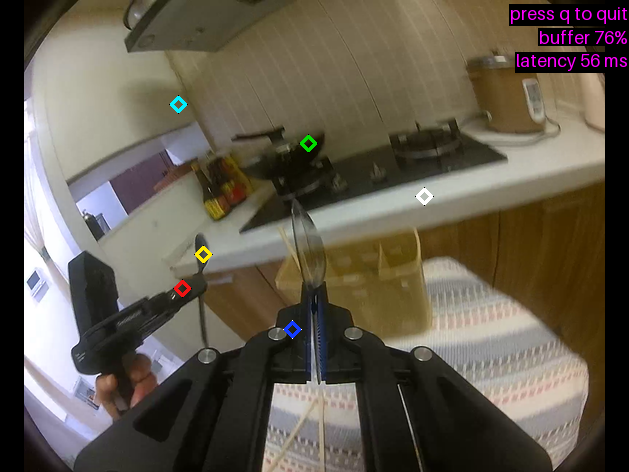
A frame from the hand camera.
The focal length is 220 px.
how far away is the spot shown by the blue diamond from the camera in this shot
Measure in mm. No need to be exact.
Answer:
87 millimetres.
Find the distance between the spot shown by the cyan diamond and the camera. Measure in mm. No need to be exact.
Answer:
831 millimetres.
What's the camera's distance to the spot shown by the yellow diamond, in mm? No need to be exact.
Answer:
223 millimetres.
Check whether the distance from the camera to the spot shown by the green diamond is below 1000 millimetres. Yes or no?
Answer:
Yes.
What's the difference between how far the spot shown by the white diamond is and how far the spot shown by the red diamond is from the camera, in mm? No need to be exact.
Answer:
174 millimetres.
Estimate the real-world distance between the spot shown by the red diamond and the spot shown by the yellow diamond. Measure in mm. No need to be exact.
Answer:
45 millimetres.
